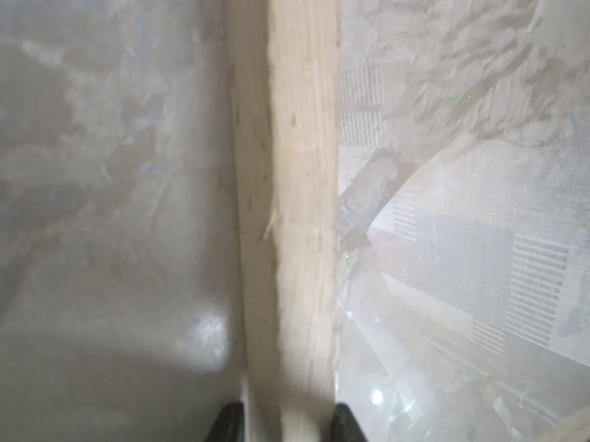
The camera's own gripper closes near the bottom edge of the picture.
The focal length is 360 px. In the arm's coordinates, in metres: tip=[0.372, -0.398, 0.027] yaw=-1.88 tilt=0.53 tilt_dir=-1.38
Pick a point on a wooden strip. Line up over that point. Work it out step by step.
Wooden strip: pixel (292, 385)
Spot straight below the gripper: (282, 427)
Gap right in the image ~ -0.001 m
Gap up in the image ~ 0.017 m
Image right, in the arm's axes = (cos(yaw), sin(yaw)) = (cos(-1.88), sin(-1.88)) = (-0.304, -0.953)
Image up, in the arm's axes = (-sin(yaw), cos(yaw)) = (0.953, -0.304)
Move = gap right * image right + gap up * image up = -0.001 * (-0.304, -0.953) + 0.017 * (0.953, -0.304) = (0.017, -0.004) m
New position = tip + move = (0.372, -0.398) + (0.017, -0.004) = (0.389, -0.402) m
Distance to move = sqrt(0.017**2 + (-0.004)**2) = 0.017 m
Lined up already (within 0.02 m)? 0.017 < 0.02, so yes
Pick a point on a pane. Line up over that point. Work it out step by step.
Pane: pixel (548, 32)
Spot straight below the gripper: (282, 427)
Gap right in the image ~ 0.104 m
Gap up in the image ~ 0.101 m
Image right, in the arm's axes = (cos(yaw), sin(yaw)) = (cos(-1.88), sin(-1.88)) = (-0.304, -0.953)
Image up, in the arm's axes = (-sin(yaw), cos(yaw)) = (0.953, -0.304)
Move = gap right * image right + gap up * image up = 0.104 * (-0.304, -0.953) + 0.101 * (0.953, -0.304) = (0.065, -0.130) m
New position = tip + move = (0.372, -0.398) + (0.065, -0.130) = (0.437, -0.528) m
Distance to move = sqrt(0.065**2 + (-0.130)**2) = 0.145 m
Lined up already (within 0.02 m)? 0.145 >= 0.02, so no
